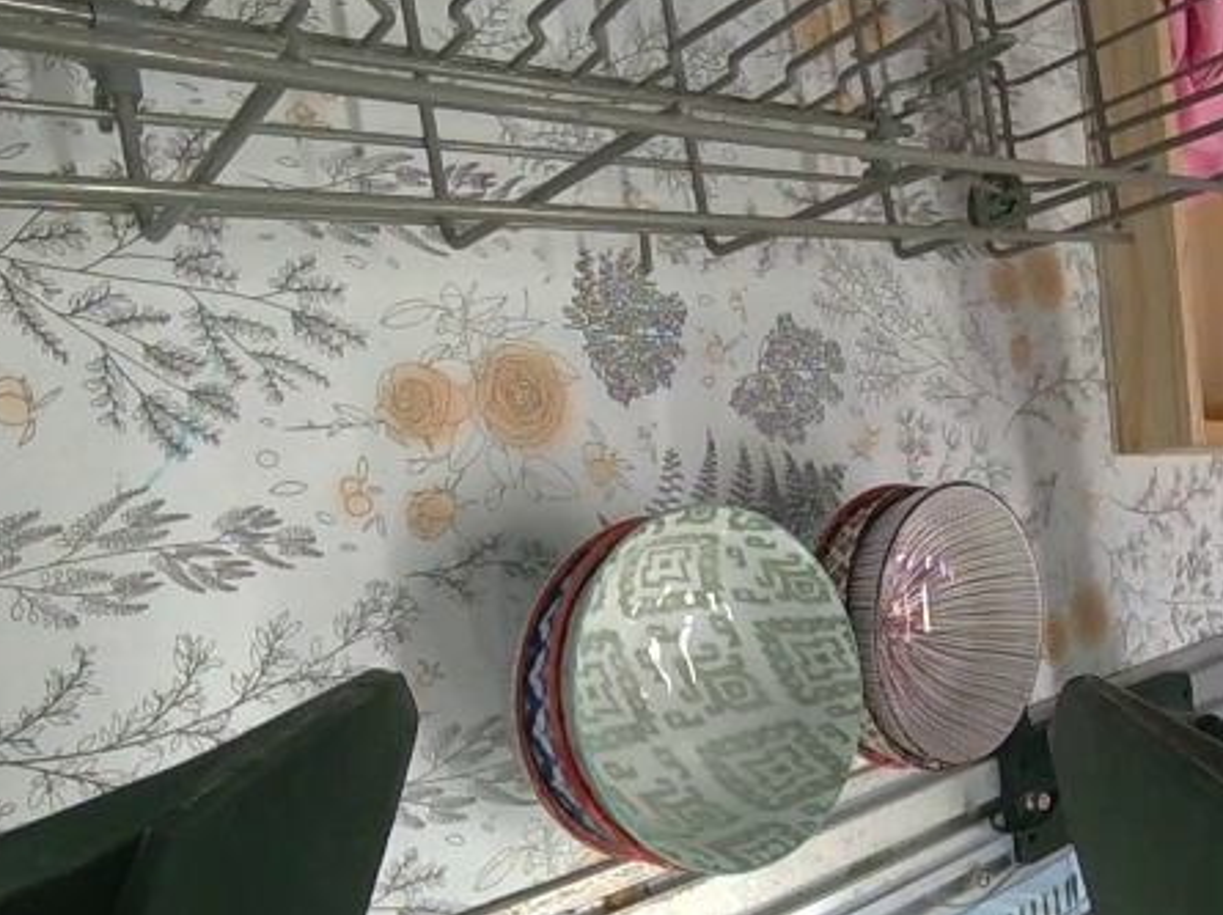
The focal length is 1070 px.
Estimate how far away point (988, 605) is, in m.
0.470
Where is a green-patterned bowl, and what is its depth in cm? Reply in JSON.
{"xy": [713, 682], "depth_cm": 39.5}
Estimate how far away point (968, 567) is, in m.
0.468
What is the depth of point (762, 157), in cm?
48.7
